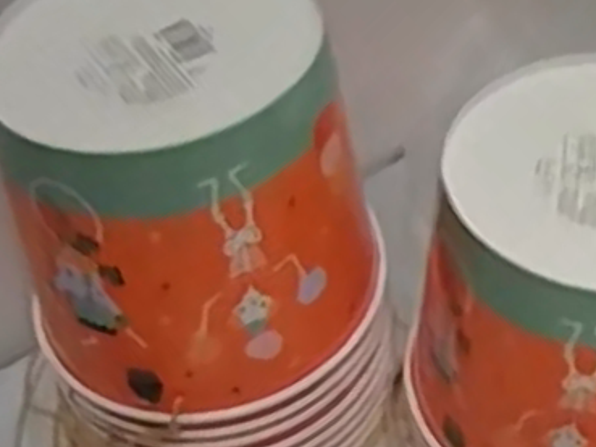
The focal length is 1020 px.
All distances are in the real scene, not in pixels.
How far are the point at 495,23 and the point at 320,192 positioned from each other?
25.7cm

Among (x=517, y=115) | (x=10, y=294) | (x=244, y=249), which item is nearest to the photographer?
(x=244, y=249)

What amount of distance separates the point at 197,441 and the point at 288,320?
2.87 inches

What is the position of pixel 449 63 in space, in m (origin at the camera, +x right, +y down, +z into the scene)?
(0.089, -0.094, 0.596)

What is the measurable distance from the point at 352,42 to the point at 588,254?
244 mm

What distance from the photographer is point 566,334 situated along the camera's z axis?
1.160 ft

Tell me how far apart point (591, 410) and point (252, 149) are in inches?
6.25

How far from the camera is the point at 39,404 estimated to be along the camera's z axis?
0.526 meters

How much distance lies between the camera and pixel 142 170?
1.121 ft

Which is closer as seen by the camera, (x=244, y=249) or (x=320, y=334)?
(x=244, y=249)

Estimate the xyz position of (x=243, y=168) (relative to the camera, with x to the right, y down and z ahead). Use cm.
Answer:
(-1.9, -1.9, 35.2)

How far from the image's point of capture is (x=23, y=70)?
38.8 centimetres

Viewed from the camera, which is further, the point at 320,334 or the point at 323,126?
the point at 320,334

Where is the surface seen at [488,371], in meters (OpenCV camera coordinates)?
(0.074, 0.058, 0.393)

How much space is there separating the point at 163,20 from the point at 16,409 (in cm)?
23.7

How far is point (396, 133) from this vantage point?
60.8cm

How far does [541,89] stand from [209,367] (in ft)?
0.582

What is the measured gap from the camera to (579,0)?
598 millimetres

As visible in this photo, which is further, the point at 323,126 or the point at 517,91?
the point at 517,91

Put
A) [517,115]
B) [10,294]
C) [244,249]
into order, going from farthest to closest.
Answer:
[10,294] > [517,115] > [244,249]

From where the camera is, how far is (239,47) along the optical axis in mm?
391

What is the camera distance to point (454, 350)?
40.8 cm

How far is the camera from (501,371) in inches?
15.16
